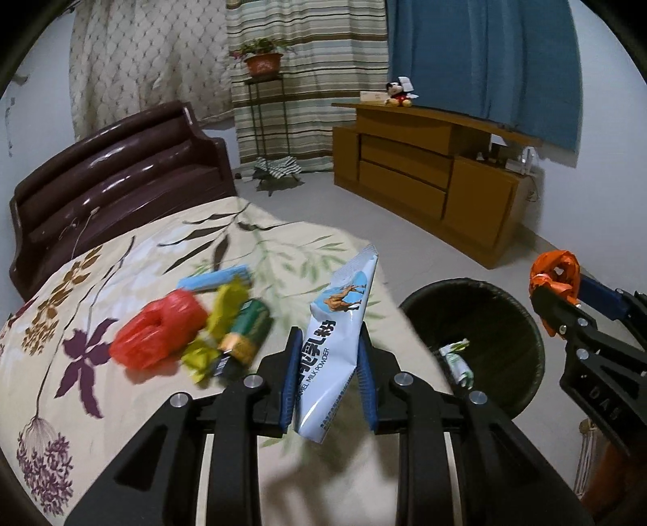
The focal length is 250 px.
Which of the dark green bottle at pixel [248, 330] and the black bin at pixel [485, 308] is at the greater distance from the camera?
the black bin
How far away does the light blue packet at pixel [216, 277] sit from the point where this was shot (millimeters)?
226 millimeters
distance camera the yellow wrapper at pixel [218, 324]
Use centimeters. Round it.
18 centimeters
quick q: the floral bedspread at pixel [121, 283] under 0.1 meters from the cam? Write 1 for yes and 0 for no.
0
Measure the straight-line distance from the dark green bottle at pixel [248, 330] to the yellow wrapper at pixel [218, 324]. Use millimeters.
25 millimeters
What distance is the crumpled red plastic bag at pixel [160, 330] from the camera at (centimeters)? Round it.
16 centimeters
